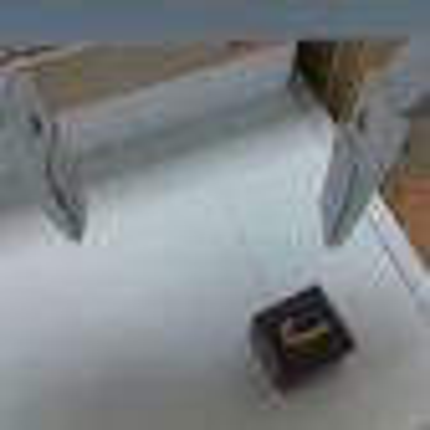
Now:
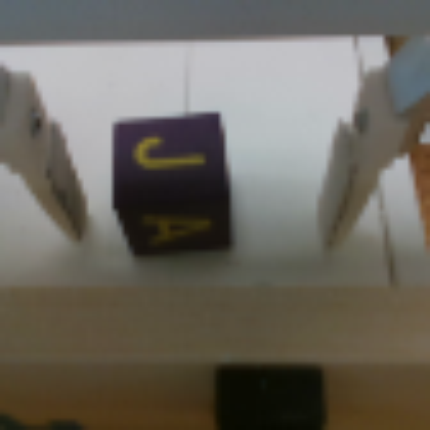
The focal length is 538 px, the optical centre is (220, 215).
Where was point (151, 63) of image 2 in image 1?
[208, 231]
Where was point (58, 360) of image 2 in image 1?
out of view
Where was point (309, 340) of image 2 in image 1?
out of view
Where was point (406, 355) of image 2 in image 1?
out of view
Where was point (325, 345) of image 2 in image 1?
out of view
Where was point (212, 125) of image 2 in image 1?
[320, 296]
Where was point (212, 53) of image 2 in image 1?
[248, 208]
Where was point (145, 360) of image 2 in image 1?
out of view
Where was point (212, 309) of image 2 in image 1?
out of view
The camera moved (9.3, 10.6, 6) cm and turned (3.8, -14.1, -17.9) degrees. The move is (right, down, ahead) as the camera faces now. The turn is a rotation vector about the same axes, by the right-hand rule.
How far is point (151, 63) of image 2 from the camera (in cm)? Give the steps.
Same point in image 1: (208, 231)
Lens distortion: small
With the camera's turn undone = (208, 231) rotated by (-3.8, 14.1, 17.9) degrees = (330, 284)
Shift in y = 284 − 63 = 221 px
Pixels from centre = 284 − 215 = 69 px
Depth = (focal length × move down − pixels from centre × move ahead) / shift = (538 × 10.6 − 69 × 6) / 221 = (5702.8 − 414) / 221 = 5288.8 / 221 = 23.9 cm
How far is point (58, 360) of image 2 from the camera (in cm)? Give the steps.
Same point in image 1: out of view, so can't triangulate
Depth ≈ 10.4 cm
